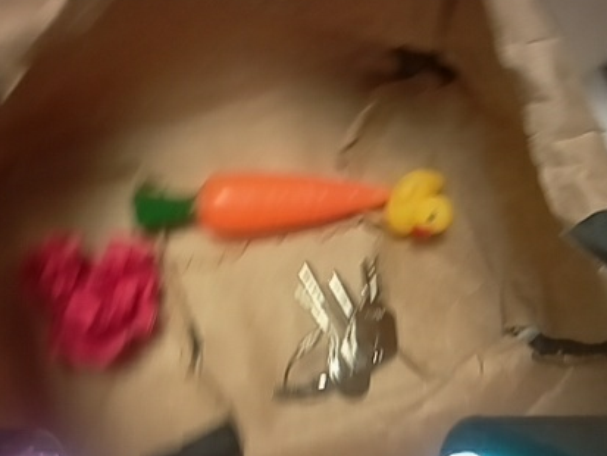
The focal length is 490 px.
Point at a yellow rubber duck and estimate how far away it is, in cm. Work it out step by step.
Location: (419, 211)
Edges: (419, 169), (419, 237)
Apparent size = 237 − 169 = 68 px
Real size ≈ 3.2 cm
Depth = focal length × real size ÷ apparent size = 490 × 3.2 ÷ 68 = 23.1 cm
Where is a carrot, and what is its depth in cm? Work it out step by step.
Location: (237, 203)
Edges: (135, 205), (382, 205)
Apparent size = 382 − 135 = 247 px
Real size ≈ 12.0 cm
Depth = focal length × real size ÷ apparent size = 490 × 12.0 ÷ 247 = 23.8 cm
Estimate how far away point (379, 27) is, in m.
0.197
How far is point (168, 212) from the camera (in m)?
0.225
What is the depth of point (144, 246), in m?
0.212
